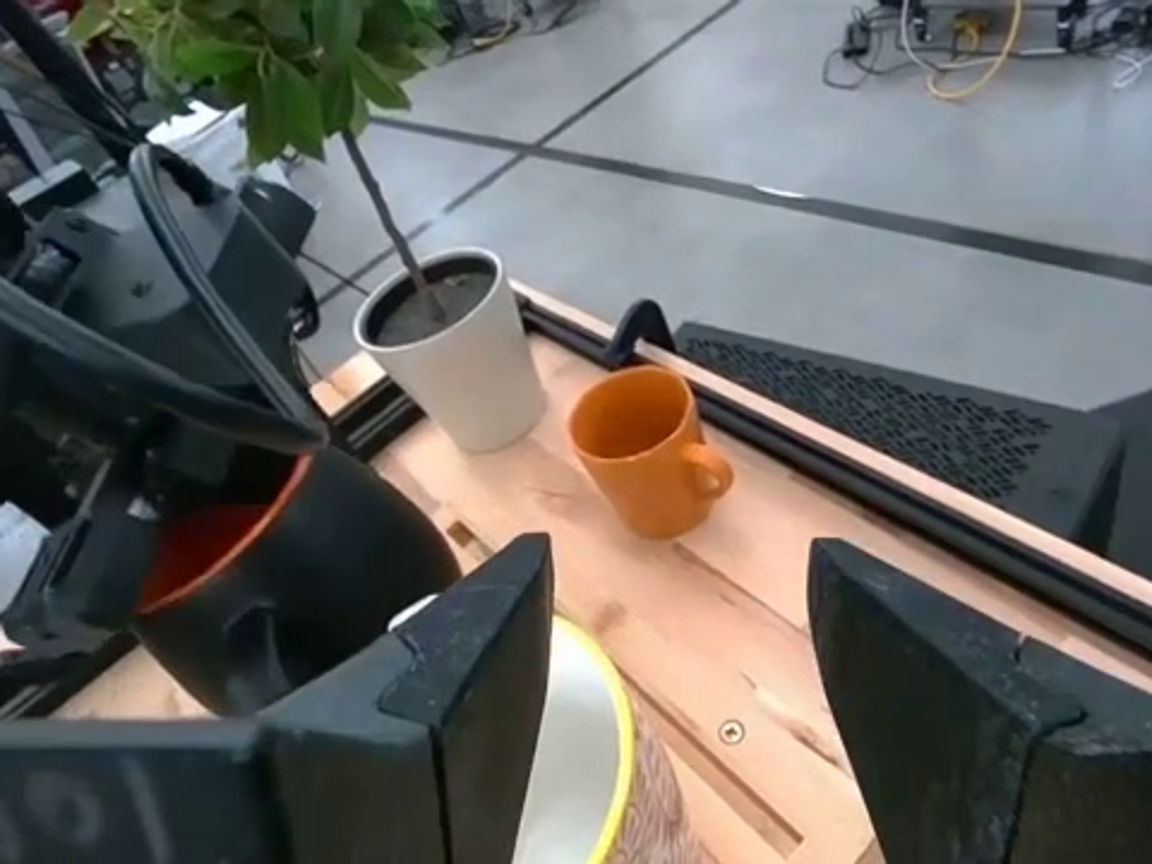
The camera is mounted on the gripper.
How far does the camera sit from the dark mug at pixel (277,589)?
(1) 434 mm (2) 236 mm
2

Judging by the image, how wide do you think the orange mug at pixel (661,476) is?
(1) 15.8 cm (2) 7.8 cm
2

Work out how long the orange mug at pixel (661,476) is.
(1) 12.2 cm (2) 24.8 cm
1

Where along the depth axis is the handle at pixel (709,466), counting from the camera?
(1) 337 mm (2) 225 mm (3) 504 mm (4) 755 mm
3

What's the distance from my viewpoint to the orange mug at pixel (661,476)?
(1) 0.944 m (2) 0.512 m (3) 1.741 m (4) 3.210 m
2

